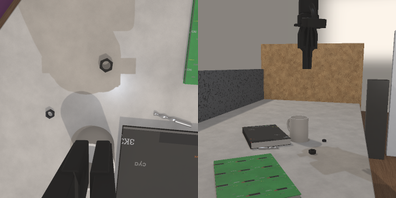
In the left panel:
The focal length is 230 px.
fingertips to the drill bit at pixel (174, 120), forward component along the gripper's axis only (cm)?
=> 24.5 cm from the fingertips.
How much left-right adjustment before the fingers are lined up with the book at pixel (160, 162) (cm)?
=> From here, 8.5 cm right.
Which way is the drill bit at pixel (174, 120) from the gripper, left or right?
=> Right, no doubt.
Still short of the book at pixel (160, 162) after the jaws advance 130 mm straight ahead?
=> Yes
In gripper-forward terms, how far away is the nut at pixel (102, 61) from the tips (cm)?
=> Approx. 23.9 cm.
